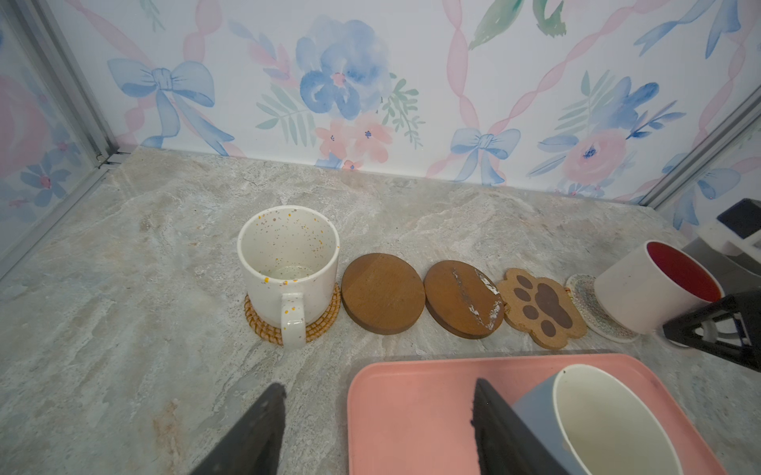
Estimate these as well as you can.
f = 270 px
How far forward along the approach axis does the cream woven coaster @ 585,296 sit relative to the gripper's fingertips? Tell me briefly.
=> Approximately 256 mm.
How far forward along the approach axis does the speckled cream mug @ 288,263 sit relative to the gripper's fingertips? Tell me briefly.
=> Approximately 212 mm.
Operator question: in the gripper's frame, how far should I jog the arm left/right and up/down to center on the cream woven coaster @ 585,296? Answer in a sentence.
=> It's 313 mm to the right and 159 mm down in the gripper's frame.
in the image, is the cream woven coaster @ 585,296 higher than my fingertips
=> Yes.
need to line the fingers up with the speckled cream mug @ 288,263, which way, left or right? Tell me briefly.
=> Left, as far as I can tell.
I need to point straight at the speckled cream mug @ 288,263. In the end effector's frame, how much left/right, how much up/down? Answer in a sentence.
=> Move the gripper 104 mm to the left and 79 mm down.
